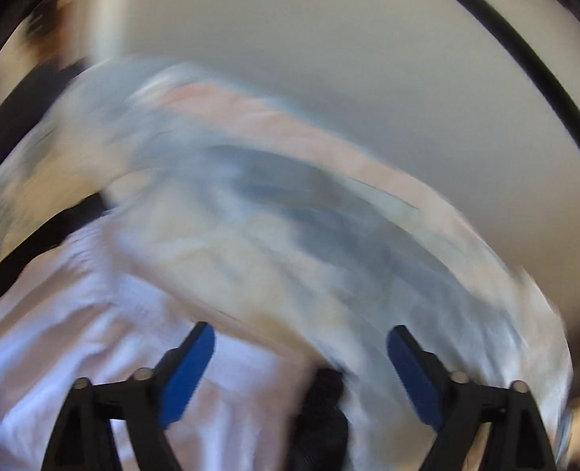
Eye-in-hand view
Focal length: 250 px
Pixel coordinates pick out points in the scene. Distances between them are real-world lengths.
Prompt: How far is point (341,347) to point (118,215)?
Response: 28.3 cm

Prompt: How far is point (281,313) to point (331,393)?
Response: 9.2 cm

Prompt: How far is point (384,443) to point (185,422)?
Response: 19.4 cm

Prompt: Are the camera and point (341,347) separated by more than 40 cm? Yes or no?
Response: no

